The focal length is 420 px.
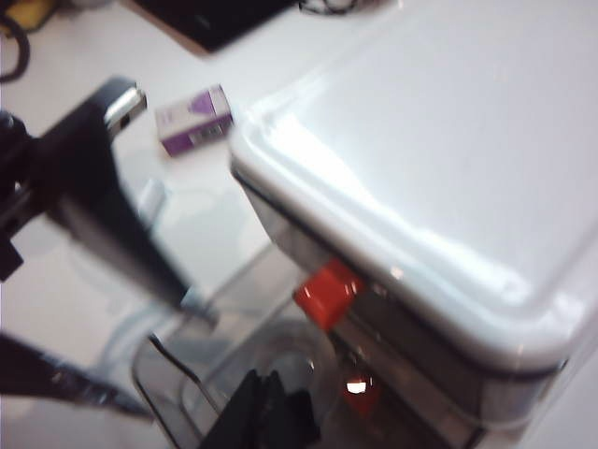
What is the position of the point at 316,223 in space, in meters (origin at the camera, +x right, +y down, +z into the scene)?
(0.004, 0.000, 0.132)

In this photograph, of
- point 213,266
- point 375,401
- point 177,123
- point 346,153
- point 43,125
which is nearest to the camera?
point 346,153

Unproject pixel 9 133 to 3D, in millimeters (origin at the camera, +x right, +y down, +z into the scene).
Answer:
(-101, -31, 146)

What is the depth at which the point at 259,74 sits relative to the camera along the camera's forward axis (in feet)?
1.640

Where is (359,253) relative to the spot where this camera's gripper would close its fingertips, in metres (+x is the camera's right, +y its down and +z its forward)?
(0.025, -0.029, 0.025)

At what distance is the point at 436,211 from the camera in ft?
0.396

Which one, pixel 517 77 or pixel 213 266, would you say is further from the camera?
pixel 213 266

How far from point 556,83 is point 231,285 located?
0.246 meters

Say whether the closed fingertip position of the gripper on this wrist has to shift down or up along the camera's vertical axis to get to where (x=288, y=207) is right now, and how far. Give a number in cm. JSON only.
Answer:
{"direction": "up", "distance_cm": 4.2}

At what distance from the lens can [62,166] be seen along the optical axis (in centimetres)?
17.1

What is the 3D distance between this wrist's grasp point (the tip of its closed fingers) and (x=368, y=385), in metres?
0.146

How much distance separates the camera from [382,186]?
0.429 feet

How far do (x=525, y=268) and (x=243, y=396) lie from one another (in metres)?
0.073

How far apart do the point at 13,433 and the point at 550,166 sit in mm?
351

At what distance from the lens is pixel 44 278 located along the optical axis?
37.1 cm

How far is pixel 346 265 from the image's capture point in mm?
132

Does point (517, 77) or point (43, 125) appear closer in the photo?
point (517, 77)

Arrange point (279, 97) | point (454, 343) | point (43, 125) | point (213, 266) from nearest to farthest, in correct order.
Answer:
point (454, 343), point (279, 97), point (213, 266), point (43, 125)

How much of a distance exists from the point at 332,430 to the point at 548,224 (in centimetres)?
17.7

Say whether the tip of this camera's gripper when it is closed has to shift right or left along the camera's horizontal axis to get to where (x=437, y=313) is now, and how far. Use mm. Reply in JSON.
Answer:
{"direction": "right", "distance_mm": 42}

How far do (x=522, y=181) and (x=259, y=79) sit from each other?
16.42 inches

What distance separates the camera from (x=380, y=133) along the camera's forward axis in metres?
0.145

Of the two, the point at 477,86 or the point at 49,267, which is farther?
the point at 49,267

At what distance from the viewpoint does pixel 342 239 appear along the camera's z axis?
0.410ft

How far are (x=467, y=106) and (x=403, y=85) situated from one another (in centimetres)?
2.6

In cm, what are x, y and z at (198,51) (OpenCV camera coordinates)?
(-14.1, -22.9, 57.0)

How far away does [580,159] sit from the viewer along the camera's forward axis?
0.119 metres
